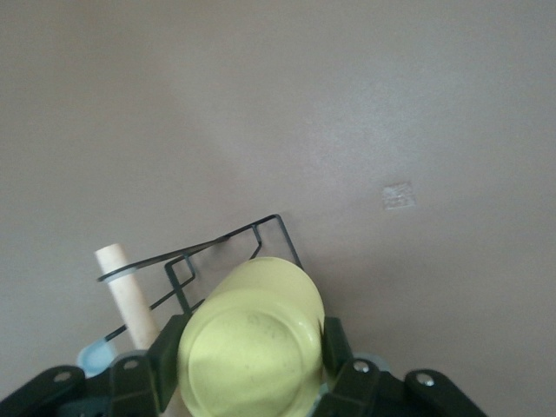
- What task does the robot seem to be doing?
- Moving a cup to or from a rack
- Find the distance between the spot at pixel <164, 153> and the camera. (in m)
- Roughly 0.359 m from the viewpoint.
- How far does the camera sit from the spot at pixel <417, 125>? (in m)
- Maybe 0.314 m.
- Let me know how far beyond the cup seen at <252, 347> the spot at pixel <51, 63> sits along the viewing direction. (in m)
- It's 0.254 m farther away.
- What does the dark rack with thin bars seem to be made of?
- Metal wire
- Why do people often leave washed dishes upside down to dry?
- Leaving them upside down lets the water drain out instead of pooling inside.
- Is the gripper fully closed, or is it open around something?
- Open around something
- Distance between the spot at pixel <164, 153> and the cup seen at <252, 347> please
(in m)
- About 0.281 m.
